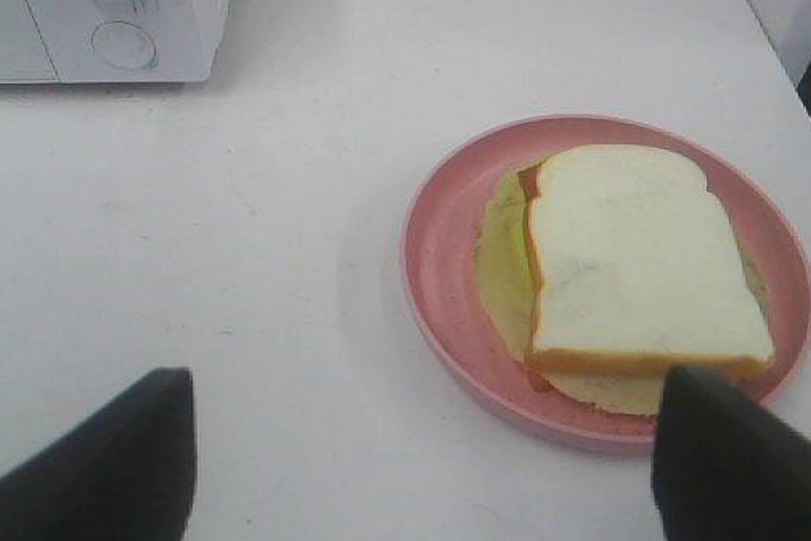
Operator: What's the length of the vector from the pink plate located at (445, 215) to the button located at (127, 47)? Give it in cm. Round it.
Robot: 22
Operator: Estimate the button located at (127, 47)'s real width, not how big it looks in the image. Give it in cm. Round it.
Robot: 4
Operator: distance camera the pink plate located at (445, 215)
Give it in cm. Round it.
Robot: 45
